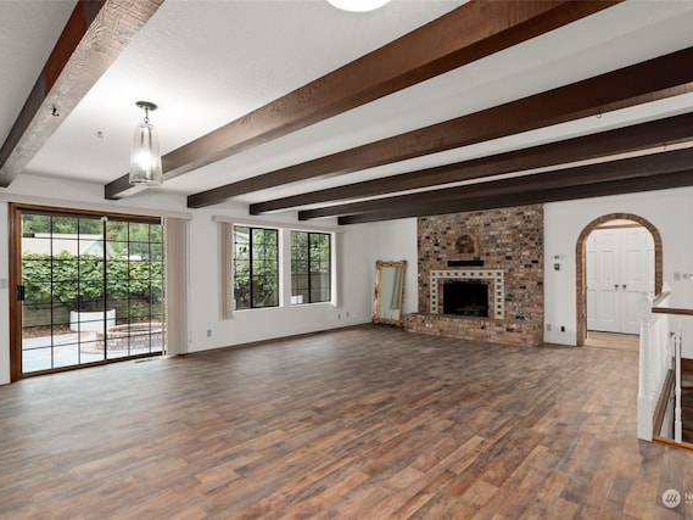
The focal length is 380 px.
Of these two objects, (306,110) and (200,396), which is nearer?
(306,110)

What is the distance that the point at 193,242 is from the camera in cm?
644

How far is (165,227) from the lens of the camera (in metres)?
6.16

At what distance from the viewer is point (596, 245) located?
7.66 metres

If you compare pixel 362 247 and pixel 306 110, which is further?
pixel 362 247

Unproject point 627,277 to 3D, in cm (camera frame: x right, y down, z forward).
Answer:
(566, 35, 733)

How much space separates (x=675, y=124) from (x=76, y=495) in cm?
494

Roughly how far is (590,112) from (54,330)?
658 centimetres

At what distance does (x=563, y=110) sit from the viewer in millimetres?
2362

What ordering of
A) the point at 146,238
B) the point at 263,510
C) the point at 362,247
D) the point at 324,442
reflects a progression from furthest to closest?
the point at 362,247, the point at 146,238, the point at 324,442, the point at 263,510

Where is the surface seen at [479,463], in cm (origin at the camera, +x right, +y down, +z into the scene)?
(94, 144, 263)

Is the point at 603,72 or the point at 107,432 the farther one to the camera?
the point at 107,432

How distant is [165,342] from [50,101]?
182 inches

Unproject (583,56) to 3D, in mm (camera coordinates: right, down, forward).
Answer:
(1327, -1134, 2048)

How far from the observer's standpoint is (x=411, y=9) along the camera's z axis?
1652 millimetres

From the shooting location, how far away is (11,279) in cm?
485

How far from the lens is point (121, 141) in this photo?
361 centimetres

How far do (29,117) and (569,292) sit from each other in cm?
729

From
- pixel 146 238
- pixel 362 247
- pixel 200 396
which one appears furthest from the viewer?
pixel 362 247

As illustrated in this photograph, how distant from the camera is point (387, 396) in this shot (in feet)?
13.3

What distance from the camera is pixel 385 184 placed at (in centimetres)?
495

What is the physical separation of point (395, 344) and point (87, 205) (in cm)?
521

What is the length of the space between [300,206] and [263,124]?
11.7ft
